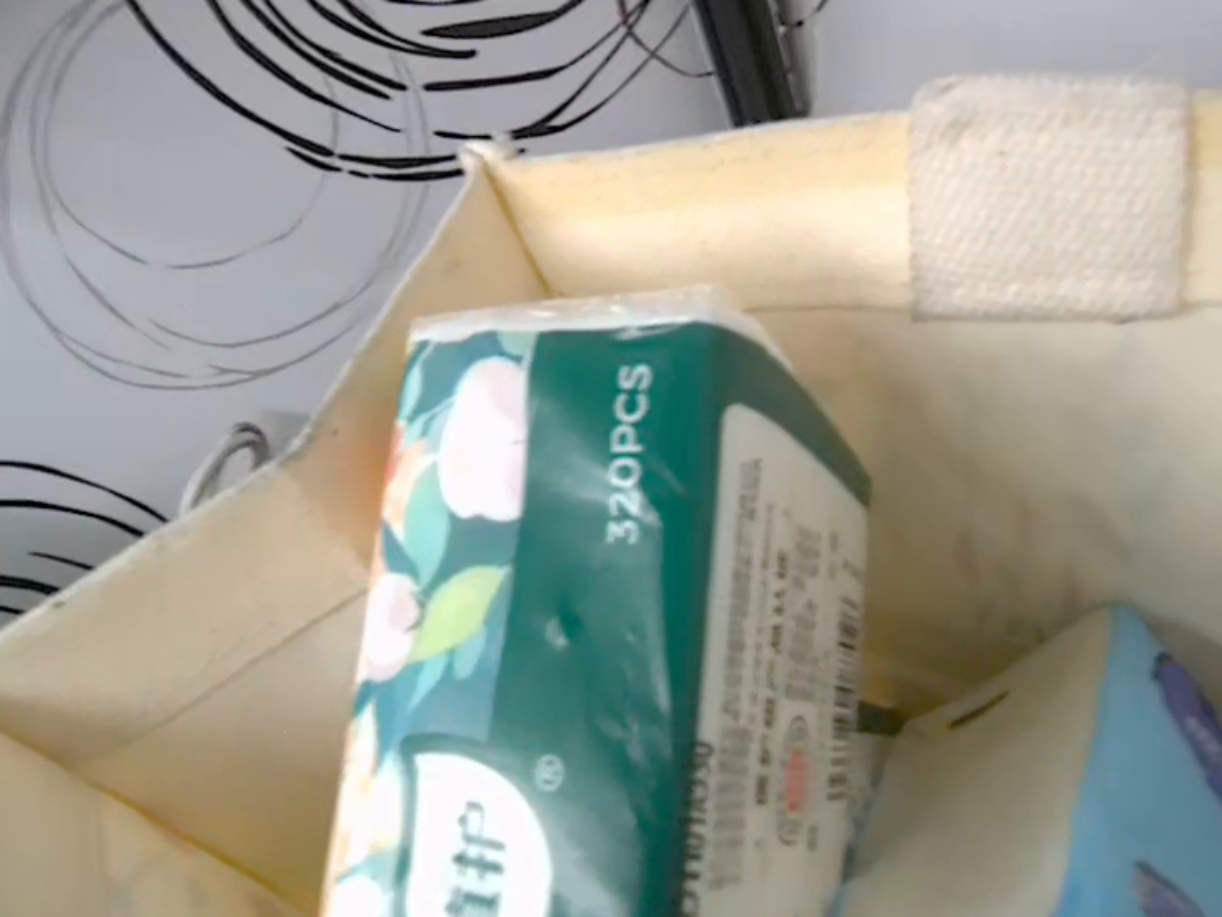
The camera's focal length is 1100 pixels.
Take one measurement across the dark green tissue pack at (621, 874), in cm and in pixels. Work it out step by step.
Actual span ≈ 7.5 cm
Edge pixels: (331, 842), (836, 899)
Apparent span = sqrt((836 - 331)^2 + (899 - 842)^2) = 508 px
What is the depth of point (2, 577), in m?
0.55
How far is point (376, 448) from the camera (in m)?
0.17
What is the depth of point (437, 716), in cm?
14.5
